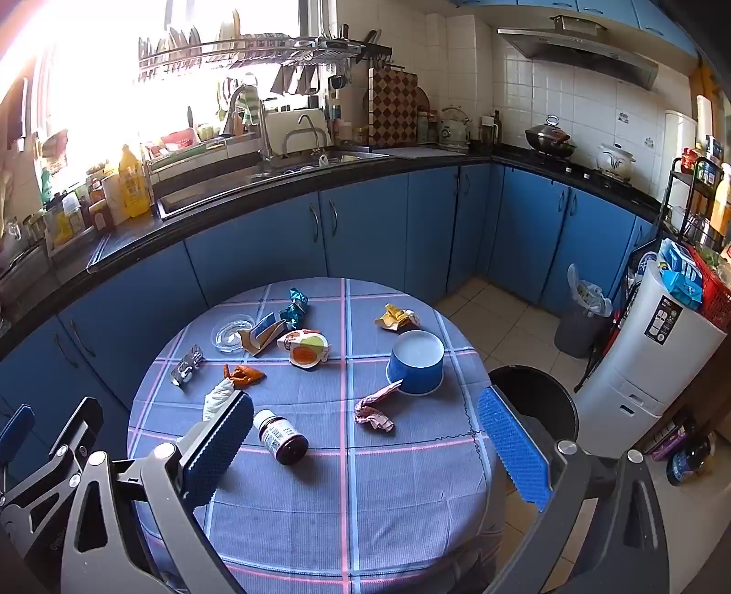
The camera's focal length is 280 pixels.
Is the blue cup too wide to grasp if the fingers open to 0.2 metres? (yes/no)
no

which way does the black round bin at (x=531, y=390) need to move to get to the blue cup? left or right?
left

